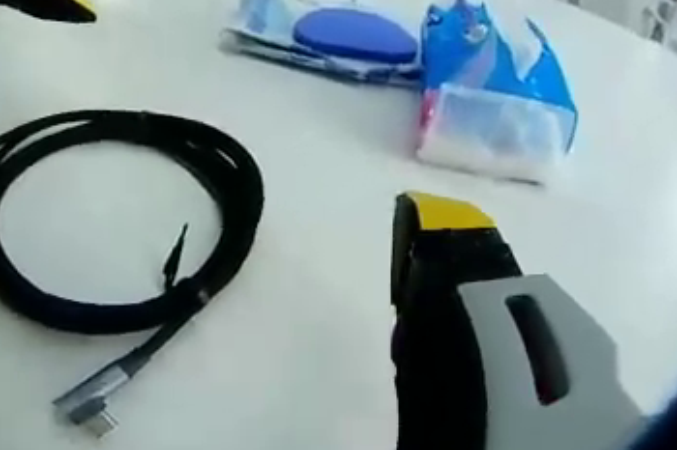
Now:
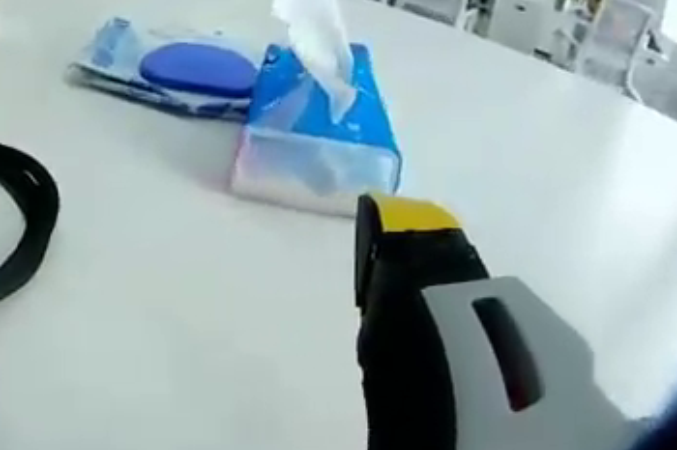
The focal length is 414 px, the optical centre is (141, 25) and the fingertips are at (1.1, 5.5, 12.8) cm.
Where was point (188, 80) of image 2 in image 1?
[347, 45]
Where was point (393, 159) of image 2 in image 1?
[569, 116]
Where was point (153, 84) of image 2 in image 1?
[314, 49]
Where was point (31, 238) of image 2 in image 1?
[236, 228]
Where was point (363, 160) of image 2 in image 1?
[540, 119]
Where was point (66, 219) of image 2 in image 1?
[264, 198]
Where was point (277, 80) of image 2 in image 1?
[442, 41]
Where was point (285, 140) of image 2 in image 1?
[476, 98]
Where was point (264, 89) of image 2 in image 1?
[434, 51]
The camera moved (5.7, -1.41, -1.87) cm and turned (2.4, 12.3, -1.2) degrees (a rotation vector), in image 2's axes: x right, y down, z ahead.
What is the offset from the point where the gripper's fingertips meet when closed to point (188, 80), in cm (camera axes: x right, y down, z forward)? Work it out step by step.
In image 1: (347, 45)
Lens distortion: too large to triangulate
Depth ≈ 34.7 cm
Right of the camera = (x - centre x) × depth / focal length = (188 - 141) × 34.7 / 414 = 3.9 cm
Down from the camera = (y - centre y) × depth / focal length = (80 - 25) × 34.7 / 414 = 4.6 cm
Offset = (right, down, depth) - fingertips = (3.9, 4.6, 34.7) - (1.1, 5.5, 12.8) = (2.8, -0.9, 21.9) cm
Would the fingertips close on that exact spot? no
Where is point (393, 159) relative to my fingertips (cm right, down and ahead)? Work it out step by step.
In image 1: (569, 116)
Lens distortion: too large to triangulate
Depth ≈ 19.0 cm
Right of the camera ≈ 14.0 cm
Down from the camera ≈ 7.5 cm
Offset = (right, down, depth) - fingertips = (14.0, 7.5, 19.0) - (1.1, 5.5, 12.8) = (12.9, 2.0, 6.2) cm
Would the fingertips close on that exact spot? no
